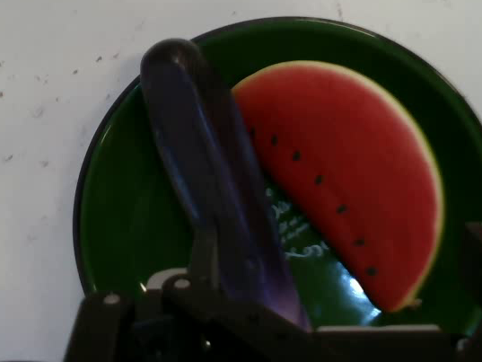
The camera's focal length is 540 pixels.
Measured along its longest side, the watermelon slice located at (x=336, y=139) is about 0.130 m.
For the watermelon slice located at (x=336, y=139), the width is 0.076 m.
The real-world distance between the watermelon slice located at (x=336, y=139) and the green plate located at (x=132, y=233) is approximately 0.125 m.
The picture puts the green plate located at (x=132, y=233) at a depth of 0.307 m.
